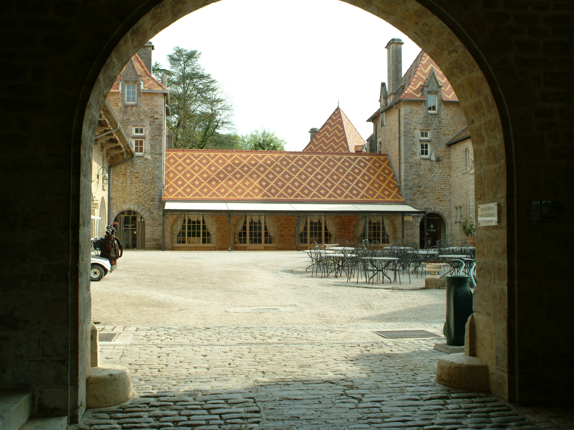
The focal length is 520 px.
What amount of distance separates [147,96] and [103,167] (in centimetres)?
591

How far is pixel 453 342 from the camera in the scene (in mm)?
5426

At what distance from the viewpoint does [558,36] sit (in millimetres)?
4083

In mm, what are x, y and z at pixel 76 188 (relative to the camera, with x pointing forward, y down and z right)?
(3534, -179, -1429)

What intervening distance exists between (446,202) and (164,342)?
77.0ft

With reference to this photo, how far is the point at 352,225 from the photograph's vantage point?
2648 centimetres

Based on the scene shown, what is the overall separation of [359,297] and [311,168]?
18603 mm

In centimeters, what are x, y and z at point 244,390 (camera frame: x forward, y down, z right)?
(412, 139, -33)

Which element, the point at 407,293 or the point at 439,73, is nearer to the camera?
the point at 407,293

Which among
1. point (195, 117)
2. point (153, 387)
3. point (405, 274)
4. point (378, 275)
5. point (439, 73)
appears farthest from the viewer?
point (195, 117)

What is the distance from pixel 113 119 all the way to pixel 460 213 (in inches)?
676

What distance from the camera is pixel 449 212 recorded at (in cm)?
2704

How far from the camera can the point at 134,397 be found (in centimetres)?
397

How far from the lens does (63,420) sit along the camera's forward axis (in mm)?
3387

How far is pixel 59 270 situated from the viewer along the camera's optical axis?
11.4ft

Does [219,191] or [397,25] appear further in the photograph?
[219,191]

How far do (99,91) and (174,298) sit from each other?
6.03 metres

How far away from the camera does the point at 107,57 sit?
3.55 m

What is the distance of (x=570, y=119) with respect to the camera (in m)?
4.08

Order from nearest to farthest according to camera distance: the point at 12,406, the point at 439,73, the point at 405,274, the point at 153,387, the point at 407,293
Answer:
1. the point at 12,406
2. the point at 153,387
3. the point at 407,293
4. the point at 405,274
5. the point at 439,73

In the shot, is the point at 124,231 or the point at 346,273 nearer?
the point at 346,273

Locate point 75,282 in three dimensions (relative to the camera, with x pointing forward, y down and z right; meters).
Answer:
(3.50, 0.45, -1.43)

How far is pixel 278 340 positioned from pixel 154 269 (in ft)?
28.9
